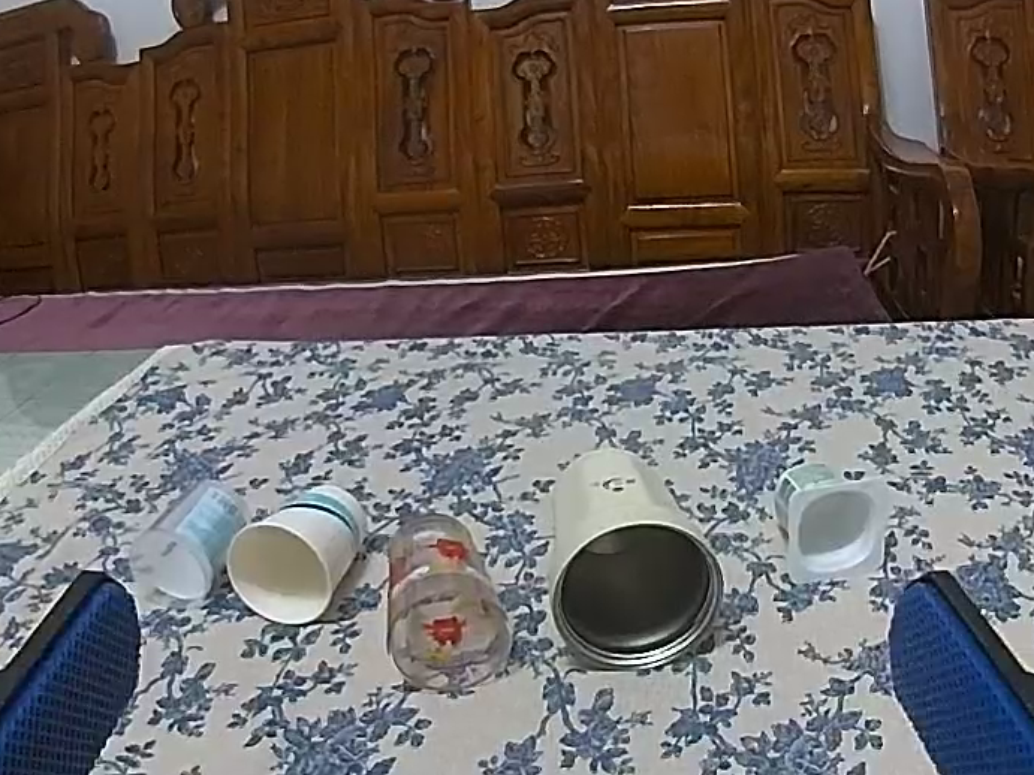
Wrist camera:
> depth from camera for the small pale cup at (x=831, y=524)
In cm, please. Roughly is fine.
Looks like 53 cm.
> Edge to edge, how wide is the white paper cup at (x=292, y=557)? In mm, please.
About 68 mm, judging by the image.
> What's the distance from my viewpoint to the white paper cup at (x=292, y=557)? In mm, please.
I'd say 535 mm.
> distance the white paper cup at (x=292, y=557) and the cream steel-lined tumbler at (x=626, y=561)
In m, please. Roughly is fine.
That's roughly 0.20 m.
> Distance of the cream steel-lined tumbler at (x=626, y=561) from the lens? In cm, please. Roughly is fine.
Close to 50 cm.
